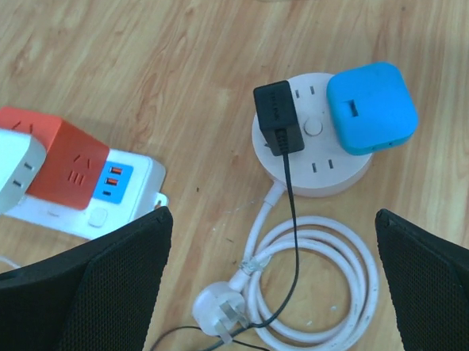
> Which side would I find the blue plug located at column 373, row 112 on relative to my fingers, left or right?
right
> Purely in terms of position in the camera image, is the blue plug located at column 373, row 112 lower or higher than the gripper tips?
higher
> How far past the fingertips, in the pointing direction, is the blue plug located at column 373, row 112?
0.113m
